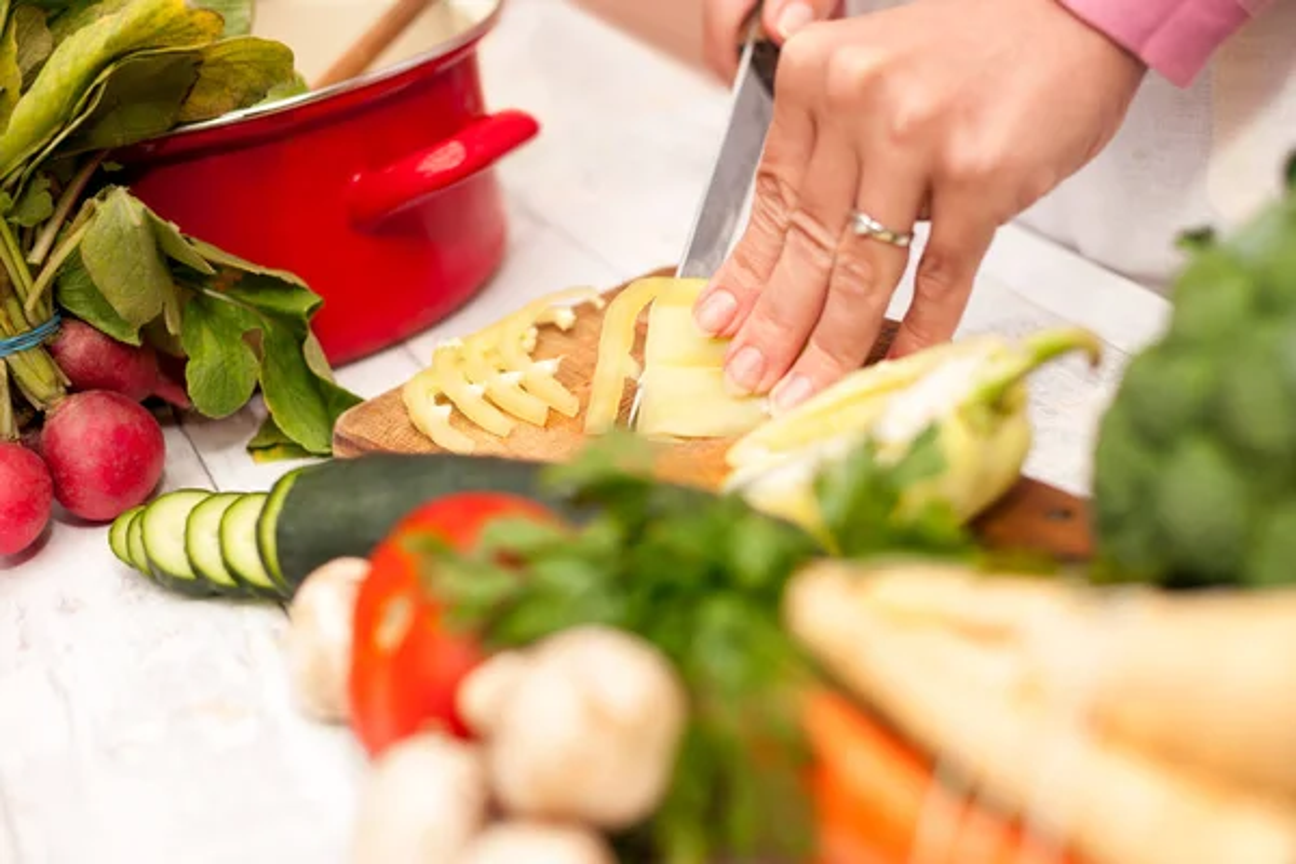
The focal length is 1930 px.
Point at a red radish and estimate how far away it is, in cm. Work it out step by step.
Pixel: (102, 454)
Opposite edges: (89, 392), (115, 517)
Apparent size = √((115 − 89)² + (517 − 392)²) = 128 px
Real size ≈ 4.5 cm
Distance from the camera = focal length × real size ÷ apparent size = 1930 × 4.5 ÷ 128 = 67.9 cm
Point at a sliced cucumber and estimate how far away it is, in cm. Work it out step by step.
Pixel: (271, 523)
Opposite edges: (271, 575), (286, 474)
Apparent size = √((286 − 271)² + (575 − 474)²) = 102 px
Real size ≈ 3.2 cm
Distance from the camera = focal length × real size ÷ apparent size = 1930 × 3.2 ÷ 102 = 60.5 cm
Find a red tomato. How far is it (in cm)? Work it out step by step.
Pixel: (413, 627)
Opposite edges: (372, 754), (465, 493)
Apparent size = √((465 − 372)² + (754 − 493)²) = 277 px
Real size ≈ 7.3 cm
Distance from the camera = focal length × real size ÷ apparent size = 1930 × 7.3 ÷ 277 = 50.9 cm
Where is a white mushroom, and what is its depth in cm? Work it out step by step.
Pixel: (586, 729)
Opposite edges: (506, 811), (659, 653)
Apparent size = √((659 − 506)² + (811 − 653)²) = 220 px
Real size ≈ 5.2 cm
Distance from the camera = focal length × real size ÷ apparent size = 1930 × 5.2 ÷ 220 = 45.6 cm
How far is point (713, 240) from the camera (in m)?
0.74
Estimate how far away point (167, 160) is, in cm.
70.2
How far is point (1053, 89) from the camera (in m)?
0.62
